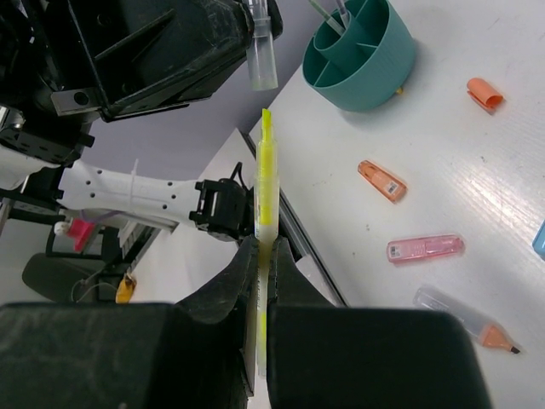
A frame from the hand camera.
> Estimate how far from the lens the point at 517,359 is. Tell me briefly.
Measured from the camera, the point at 517,359 is 30.0 centimetres away.
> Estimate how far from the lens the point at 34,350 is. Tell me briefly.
Measured from the camera, the point at 34,350 is 3.1 centimetres away.
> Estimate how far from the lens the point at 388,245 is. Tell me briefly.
Measured from the camera, the point at 388,245 is 41.4 centimetres away.
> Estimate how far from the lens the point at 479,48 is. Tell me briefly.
Measured from the camera, the point at 479,48 is 41.8 centimetres away.
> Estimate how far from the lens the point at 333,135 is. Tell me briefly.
Measured from the camera, the point at 333,135 is 56.0 centimetres away.
